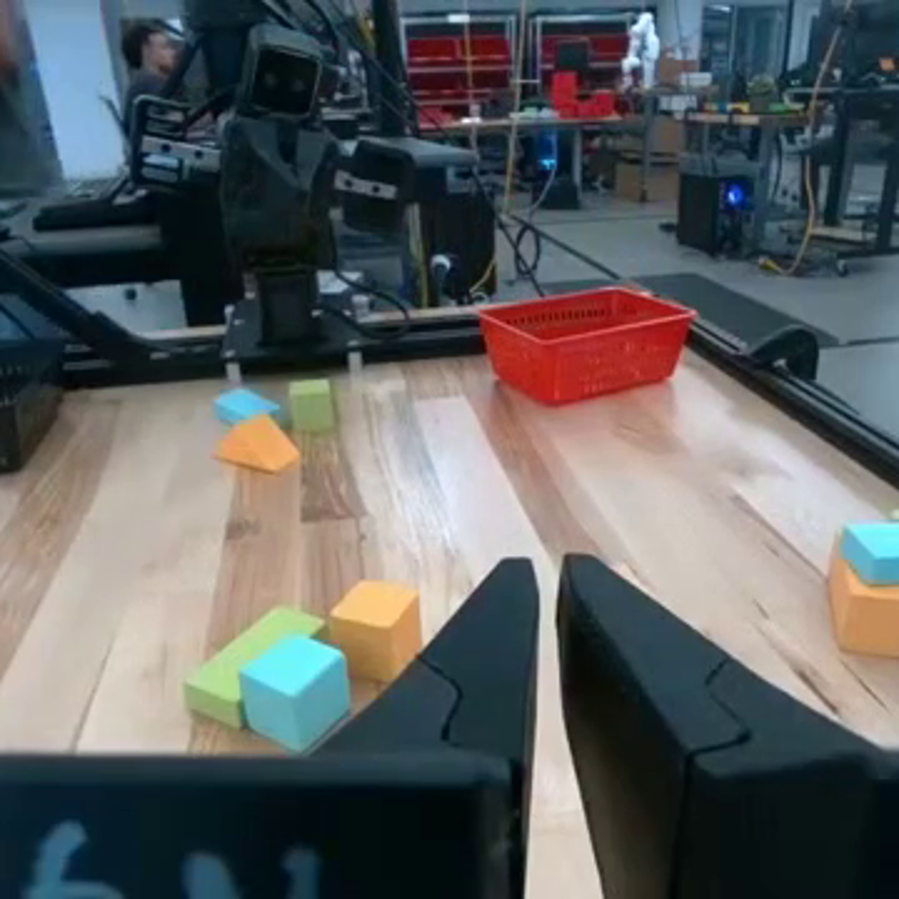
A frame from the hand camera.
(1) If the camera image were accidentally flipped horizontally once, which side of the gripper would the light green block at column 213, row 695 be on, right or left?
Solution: right
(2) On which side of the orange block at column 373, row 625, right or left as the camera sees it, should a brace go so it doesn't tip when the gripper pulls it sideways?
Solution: right
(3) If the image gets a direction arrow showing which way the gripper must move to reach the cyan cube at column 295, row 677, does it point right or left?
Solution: left
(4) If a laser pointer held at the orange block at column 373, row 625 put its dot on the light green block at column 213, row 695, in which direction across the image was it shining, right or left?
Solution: left
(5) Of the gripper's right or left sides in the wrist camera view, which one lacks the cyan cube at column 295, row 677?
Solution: right
